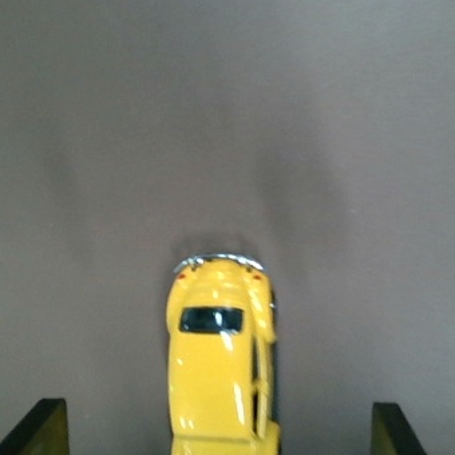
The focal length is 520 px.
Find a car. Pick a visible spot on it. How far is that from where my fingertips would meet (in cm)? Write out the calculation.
Where the fingertips would meet: pixel (224, 414), depth ≈ 16.4 cm
Car: pixel (220, 390), depth ≈ 19.1 cm
Ahead = object depth - fingertip depth = 19.1 - 16.4 = 2.7 cm
Right of the fingertips ≈ -0.4 cm
Down from the fingertips ≈ 0.1 cm
Total distance = √(ahead² + right² + down²) = √(2.7² + (-0.4)² + 0.1²) = 2.7 cm
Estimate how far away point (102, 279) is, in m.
0.238
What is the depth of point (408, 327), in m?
0.219
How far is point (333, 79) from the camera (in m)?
0.213
